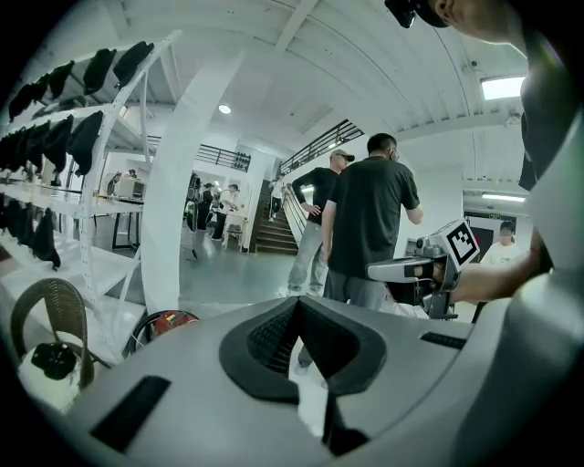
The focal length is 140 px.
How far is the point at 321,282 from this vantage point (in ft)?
5.315

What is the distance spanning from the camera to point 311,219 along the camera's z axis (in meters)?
1.416

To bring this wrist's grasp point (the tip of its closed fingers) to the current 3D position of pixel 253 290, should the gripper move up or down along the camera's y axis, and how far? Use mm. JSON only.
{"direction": "down", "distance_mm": 592}

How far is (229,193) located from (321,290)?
3.108m

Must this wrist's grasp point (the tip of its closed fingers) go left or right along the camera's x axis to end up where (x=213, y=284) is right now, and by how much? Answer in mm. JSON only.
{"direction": "left", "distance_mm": 871}

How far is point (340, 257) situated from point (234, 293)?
1.140m

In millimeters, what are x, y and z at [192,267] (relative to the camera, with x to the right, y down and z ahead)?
(-1276, 451, 1496)

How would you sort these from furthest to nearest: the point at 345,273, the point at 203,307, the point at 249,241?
the point at 249,241
the point at 203,307
the point at 345,273

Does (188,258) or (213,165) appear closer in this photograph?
(188,258)

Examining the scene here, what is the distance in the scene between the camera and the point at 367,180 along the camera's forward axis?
0.612 metres

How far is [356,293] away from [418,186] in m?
3.043

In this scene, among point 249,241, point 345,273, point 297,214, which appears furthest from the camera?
point 297,214

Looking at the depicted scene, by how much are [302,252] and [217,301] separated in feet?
3.096

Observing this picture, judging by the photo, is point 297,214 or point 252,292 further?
point 297,214

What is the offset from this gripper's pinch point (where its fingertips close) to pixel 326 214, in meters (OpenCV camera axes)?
(0.198, -0.165, 0.750)

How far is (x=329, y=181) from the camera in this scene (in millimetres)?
1362

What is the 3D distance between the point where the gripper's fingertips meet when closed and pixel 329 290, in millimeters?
734

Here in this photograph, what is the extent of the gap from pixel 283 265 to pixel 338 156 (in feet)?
6.442

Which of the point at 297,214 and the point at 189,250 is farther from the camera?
the point at 297,214

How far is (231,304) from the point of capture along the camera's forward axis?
110.7 cm

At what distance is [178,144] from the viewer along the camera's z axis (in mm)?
657

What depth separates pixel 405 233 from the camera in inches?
92.79

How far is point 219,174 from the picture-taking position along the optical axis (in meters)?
4.975

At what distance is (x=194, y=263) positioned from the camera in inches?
63.82

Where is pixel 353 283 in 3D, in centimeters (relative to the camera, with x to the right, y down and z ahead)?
(30.1, 25.7, 64.0)

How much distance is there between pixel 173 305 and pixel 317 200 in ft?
5.287

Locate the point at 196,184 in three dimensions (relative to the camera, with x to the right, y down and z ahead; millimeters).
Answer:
(-1487, -730, 1801)
